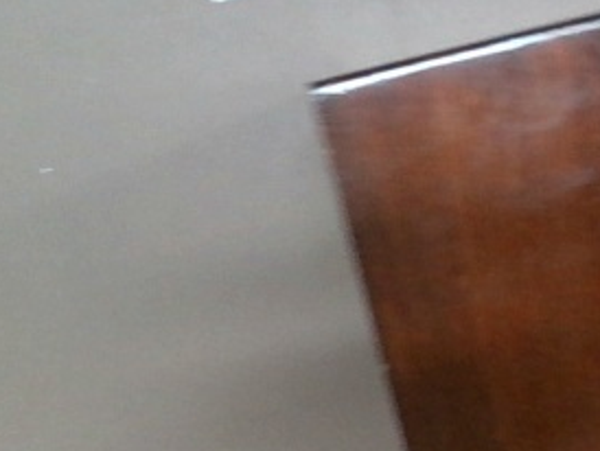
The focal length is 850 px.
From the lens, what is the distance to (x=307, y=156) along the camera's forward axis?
1.738 feet

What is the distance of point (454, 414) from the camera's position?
33.2cm

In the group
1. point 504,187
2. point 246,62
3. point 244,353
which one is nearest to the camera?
point 504,187

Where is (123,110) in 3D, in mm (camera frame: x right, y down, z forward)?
(-106, -70, 539)

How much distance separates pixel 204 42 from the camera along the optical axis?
52.5 centimetres

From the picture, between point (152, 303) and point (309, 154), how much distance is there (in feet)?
0.462

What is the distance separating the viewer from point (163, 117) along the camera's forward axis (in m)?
0.537

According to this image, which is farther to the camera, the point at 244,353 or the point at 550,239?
the point at 244,353

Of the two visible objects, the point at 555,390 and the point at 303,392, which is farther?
the point at 303,392

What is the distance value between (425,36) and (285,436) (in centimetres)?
27.4

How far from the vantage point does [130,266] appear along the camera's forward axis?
55.8 cm

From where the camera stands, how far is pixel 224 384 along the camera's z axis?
22.25 inches

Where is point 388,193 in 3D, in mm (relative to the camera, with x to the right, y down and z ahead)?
(34, -12, 318)

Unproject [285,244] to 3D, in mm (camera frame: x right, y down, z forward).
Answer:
(-8, 12, 542)

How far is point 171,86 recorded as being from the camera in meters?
0.532

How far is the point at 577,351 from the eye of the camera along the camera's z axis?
1.052 ft

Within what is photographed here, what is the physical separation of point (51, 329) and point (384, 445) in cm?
22.9

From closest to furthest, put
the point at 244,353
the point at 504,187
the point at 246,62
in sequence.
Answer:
the point at 504,187, the point at 246,62, the point at 244,353

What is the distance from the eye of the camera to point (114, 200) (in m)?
0.551

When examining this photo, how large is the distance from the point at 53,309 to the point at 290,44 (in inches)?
9.00

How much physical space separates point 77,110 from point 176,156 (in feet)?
0.215

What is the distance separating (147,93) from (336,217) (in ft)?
0.451

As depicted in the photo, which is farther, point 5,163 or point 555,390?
point 5,163
